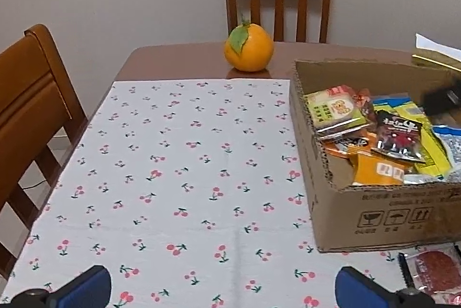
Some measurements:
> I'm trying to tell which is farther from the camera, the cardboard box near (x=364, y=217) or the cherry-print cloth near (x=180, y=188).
The cherry-print cloth is the farther one.
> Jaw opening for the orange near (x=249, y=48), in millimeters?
73 millimeters wide.
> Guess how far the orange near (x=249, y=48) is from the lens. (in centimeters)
Estimated at 52.2 centimeters.
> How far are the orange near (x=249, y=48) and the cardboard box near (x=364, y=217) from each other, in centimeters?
About 35.7 centimeters, straight-line.
